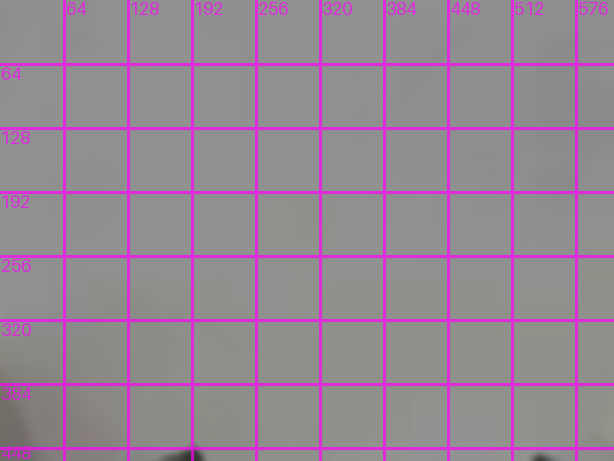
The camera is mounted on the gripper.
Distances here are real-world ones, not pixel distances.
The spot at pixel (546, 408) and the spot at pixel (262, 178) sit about three hundred sixteen millimetres from each other.
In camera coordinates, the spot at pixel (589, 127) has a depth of six hundred eighty-six millimetres.
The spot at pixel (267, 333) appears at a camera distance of seven hundred forty-two millimetres.
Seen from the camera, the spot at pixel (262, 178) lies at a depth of seven hundred twenty-five millimetres.
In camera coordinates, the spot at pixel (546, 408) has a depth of seven hundred twenty millimetres.
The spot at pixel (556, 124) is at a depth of six hundred ninety millimetres.
